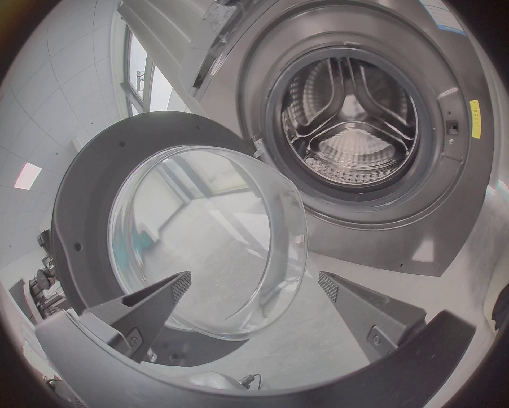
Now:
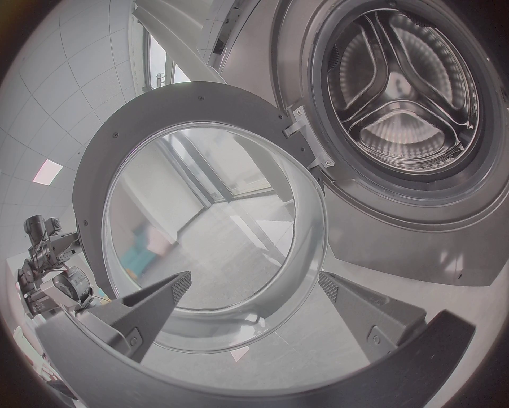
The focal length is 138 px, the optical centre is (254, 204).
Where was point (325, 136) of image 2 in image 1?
[277, 162]
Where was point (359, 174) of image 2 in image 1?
[302, 188]
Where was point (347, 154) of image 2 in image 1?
[293, 174]
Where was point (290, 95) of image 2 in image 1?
[253, 130]
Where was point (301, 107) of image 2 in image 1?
[260, 139]
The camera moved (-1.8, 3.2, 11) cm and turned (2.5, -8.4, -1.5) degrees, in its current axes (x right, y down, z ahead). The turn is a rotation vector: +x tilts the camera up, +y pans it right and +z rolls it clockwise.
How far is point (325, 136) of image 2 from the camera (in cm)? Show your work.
In image 1: (277, 162)
Lens distortion: too large to triangulate
Estimated depth ≈ 20.5 cm
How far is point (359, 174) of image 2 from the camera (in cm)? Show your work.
In image 1: (302, 188)
Lens distortion: too large to triangulate
Estimated depth ≈ 20.7 cm
